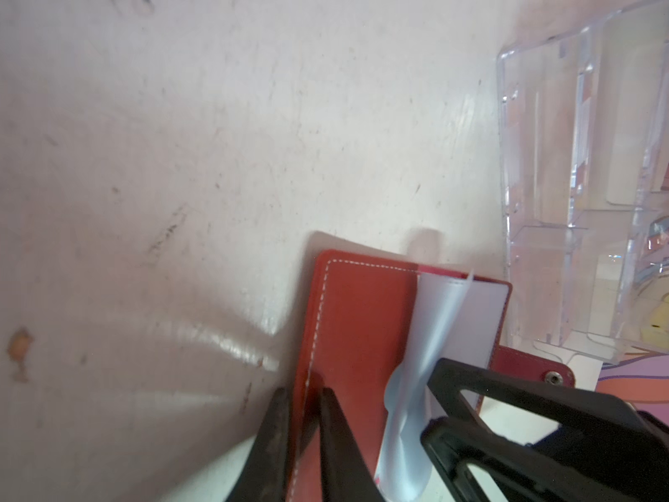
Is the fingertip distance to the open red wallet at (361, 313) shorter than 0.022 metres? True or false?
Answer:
false
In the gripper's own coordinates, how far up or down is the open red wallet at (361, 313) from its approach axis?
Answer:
0.022 metres up
